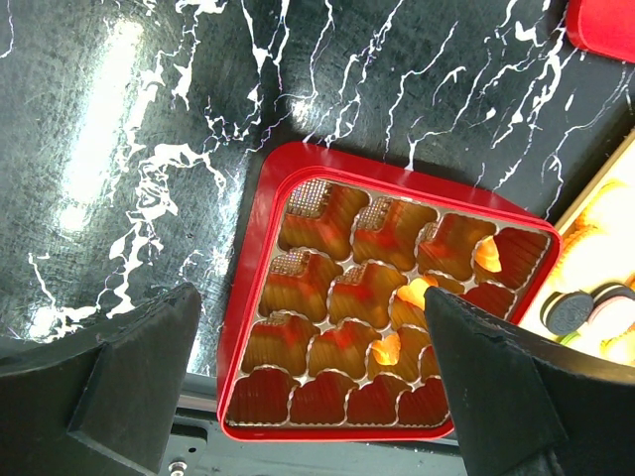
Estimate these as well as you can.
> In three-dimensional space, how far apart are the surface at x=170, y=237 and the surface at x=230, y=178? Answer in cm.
5.3 cm
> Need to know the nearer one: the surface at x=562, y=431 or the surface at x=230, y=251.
the surface at x=562, y=431
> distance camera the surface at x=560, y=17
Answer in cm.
23.1 cm
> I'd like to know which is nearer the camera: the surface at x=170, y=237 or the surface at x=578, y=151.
the surface at x=170, y=237
